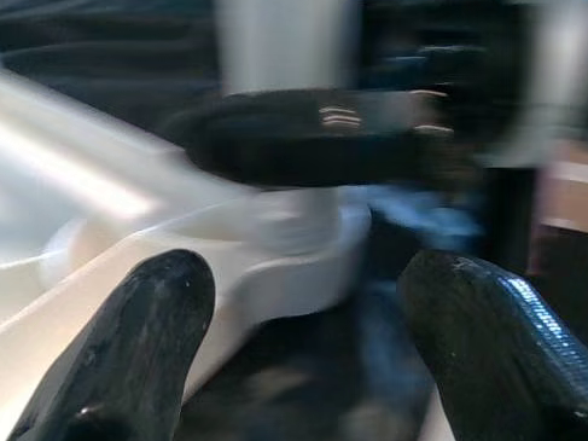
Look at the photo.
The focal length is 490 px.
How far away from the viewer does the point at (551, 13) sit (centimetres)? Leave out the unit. 13
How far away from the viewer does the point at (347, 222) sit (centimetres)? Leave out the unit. 19
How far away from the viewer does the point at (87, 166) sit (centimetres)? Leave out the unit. 23
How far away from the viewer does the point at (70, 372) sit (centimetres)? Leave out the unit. 6
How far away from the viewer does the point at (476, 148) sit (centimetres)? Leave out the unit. 15
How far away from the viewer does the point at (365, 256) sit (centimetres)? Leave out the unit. 22
